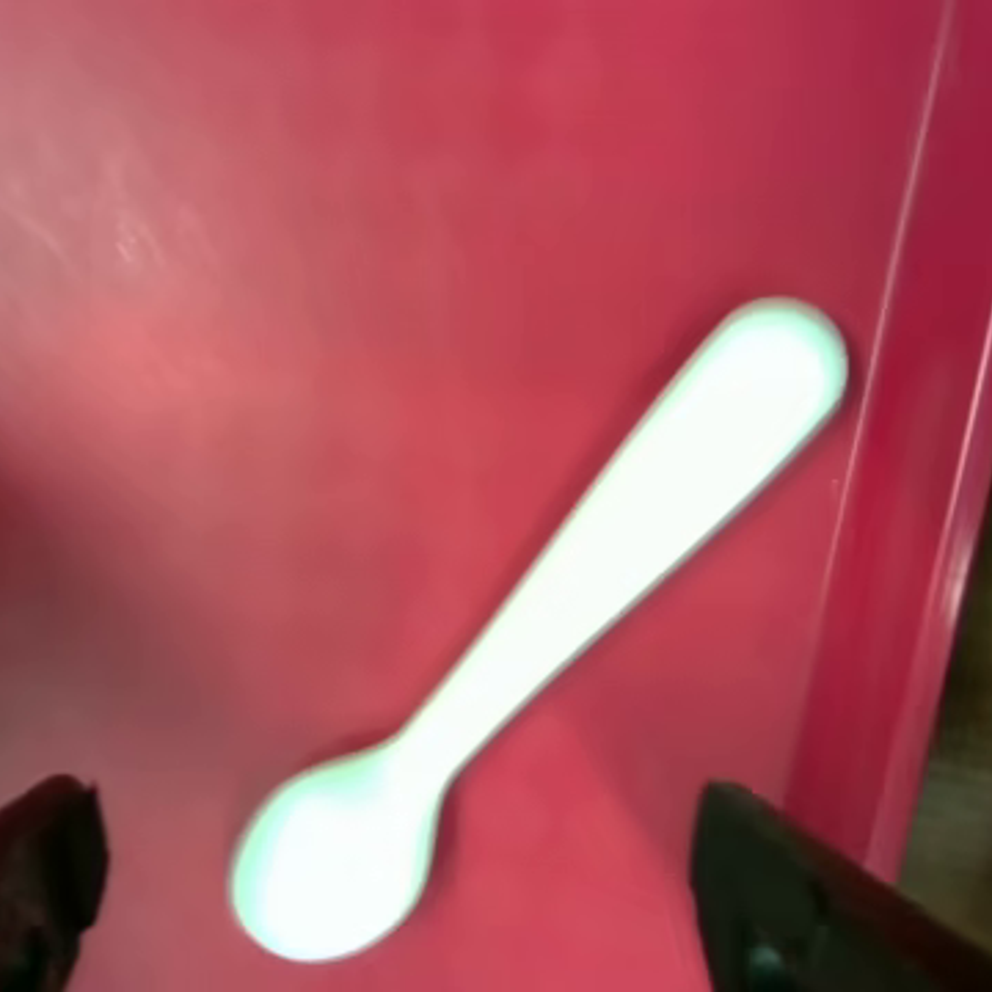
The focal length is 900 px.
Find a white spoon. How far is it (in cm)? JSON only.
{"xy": [334, 852], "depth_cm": 17.4}
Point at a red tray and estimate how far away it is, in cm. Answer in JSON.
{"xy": [163, 307], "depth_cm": 17.4}
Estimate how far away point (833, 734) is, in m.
0.150
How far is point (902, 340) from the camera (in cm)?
14.2
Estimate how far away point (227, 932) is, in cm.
18.9
